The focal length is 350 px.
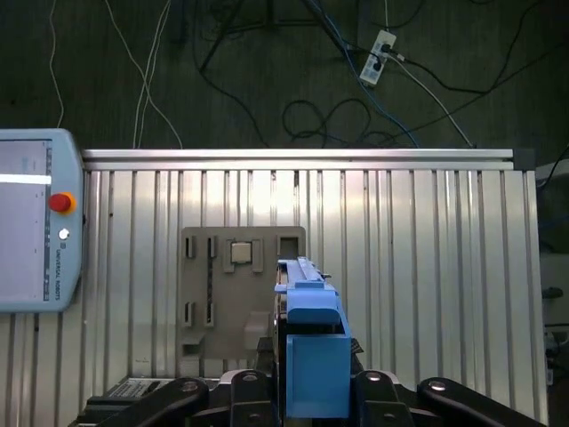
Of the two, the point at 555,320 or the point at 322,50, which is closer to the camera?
the point at 555,320

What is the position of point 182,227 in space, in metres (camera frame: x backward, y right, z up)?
(-0.602, -0.170, -0.017)

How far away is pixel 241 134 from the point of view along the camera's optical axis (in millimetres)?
1466

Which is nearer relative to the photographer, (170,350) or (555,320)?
(170,350)

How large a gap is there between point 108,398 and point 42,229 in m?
0.291

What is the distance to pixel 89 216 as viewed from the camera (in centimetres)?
60.1

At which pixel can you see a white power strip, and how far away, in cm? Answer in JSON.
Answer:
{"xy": [380, 53], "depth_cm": 146.7}

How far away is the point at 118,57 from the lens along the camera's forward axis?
1.498 meters

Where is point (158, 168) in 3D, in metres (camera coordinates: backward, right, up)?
(-0.608, -0.213, 0.085)

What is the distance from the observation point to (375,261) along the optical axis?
601 mm

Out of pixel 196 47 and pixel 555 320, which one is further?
pixel 196 47

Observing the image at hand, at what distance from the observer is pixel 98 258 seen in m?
0.597

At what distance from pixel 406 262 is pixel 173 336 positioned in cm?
41.2

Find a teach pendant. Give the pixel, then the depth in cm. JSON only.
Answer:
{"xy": [36, 221], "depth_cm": 56.6}

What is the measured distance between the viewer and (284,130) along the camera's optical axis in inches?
57.82

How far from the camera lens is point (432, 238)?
1.981 feet

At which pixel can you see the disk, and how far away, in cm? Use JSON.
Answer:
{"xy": [313, 347], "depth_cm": 11.2}

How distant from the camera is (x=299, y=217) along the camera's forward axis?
0.606 m

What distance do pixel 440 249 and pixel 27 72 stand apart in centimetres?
177.6

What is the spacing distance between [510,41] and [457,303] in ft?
4.787
